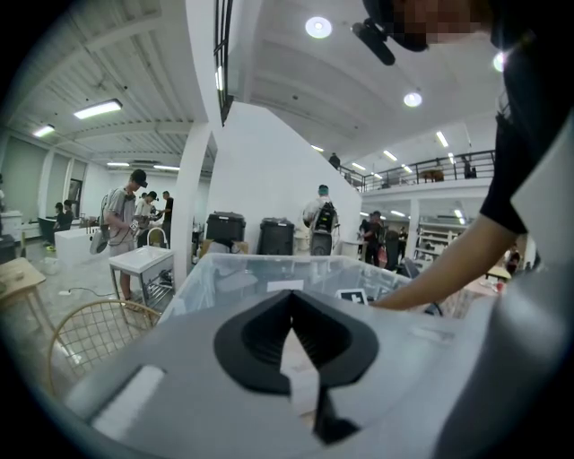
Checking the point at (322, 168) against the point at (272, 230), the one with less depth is the point at (272, 230).
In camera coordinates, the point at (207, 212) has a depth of 2.4 meters.
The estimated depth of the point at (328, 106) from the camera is 4.4 meters.
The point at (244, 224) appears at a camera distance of 2.1 meters.
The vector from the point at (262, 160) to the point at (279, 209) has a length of 1.1 meters.
